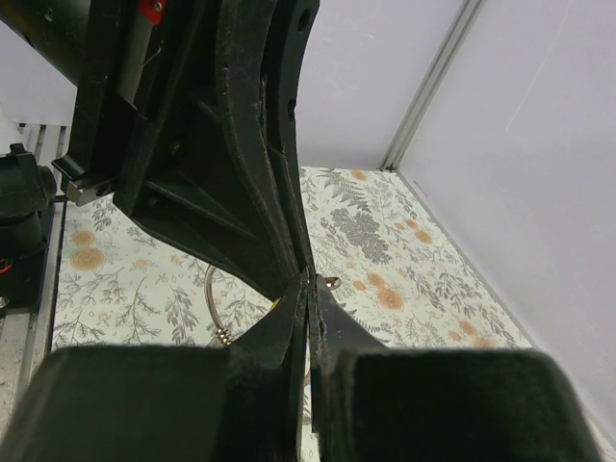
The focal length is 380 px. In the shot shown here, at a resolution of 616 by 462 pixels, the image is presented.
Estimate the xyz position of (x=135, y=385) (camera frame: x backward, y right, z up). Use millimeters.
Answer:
(-33, -15, -13)

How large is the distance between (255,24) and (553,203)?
683 mm

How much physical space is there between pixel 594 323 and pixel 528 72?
443 millimetres

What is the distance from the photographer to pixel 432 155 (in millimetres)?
881

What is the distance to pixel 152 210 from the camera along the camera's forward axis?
0.155m

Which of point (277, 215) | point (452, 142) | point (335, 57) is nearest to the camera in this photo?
point (277, 215)

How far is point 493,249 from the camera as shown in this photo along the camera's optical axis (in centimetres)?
74.6

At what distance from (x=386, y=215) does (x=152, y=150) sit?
701 mm

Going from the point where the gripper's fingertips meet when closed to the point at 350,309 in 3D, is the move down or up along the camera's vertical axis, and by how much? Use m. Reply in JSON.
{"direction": "down", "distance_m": 0.094}

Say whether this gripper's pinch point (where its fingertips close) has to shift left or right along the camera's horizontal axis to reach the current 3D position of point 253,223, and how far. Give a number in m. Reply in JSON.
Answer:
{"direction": "left", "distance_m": 0.022}

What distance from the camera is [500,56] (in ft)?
2.347

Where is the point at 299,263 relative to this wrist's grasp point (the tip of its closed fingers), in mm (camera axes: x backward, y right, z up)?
(-14, -4, 6)

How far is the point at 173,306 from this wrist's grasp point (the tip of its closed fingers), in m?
0.386

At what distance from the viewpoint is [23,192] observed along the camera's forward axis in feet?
1.262

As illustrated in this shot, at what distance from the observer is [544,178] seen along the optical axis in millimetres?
649

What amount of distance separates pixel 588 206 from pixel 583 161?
0.073 meters

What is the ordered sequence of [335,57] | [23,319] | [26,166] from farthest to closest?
[335,57] → [23,319] → [26,166]

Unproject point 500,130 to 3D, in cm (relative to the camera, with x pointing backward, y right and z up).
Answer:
(-72.2, 36.4, 20.3)

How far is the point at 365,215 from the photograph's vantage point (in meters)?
0.772

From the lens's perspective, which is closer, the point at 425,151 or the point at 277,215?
the point at 277,215

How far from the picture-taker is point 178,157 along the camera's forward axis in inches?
5.64

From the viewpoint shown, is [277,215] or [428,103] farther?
[428,103]

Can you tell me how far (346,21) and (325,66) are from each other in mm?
91

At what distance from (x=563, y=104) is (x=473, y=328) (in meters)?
0.402

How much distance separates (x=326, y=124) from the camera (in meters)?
0.862

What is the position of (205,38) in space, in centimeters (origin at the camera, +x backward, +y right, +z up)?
(-10.8, -3.1, 5.7)

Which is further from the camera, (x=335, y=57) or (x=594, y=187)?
(x=335, y=57)
